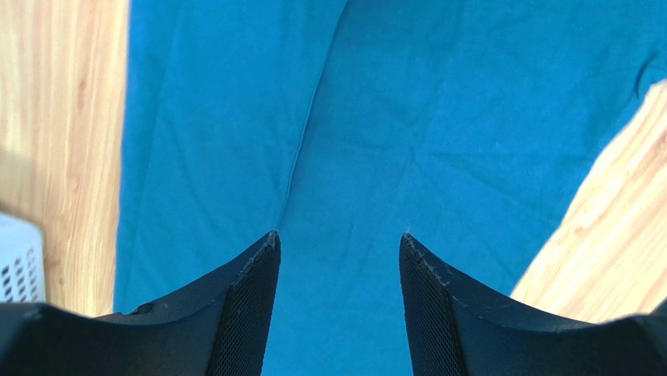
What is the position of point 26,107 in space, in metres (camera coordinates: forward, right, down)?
(0.296, -0.249, -0.065)

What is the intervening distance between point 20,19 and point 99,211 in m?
0.15

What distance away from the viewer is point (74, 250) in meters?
0.34

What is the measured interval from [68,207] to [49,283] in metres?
0.10

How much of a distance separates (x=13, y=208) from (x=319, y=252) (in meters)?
0.29

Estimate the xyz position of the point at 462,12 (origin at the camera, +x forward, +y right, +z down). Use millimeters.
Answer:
(205, 74, -100)

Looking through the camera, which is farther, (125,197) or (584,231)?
(125,197)

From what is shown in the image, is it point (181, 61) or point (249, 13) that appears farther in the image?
point (181, 61)

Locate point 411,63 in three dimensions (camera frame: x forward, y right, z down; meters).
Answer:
(0.220, 0.048, -0.076)

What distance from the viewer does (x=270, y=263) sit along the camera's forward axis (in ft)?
0.42

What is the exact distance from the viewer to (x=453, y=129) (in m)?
0.23

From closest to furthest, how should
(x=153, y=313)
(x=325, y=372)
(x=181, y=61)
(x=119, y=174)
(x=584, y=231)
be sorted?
1. (x=153, y=313)
2. (x=584, y=231)
3. (x=181, y=61)
4. (x=119, y=174)
5. (x=325, y=372)

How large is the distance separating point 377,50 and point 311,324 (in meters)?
0.22

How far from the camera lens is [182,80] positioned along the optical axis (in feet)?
0.84

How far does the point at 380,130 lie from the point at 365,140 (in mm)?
12

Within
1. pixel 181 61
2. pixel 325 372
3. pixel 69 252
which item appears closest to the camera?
pixel 181 61

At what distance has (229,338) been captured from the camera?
0.08 meters

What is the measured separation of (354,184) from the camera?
254mm

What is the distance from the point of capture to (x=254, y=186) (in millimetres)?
272

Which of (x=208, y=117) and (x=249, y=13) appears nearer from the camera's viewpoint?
(x=249, y=13)

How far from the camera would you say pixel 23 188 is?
1.072 feet

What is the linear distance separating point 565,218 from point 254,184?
0.22 meters

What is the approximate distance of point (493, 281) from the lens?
0.839ft
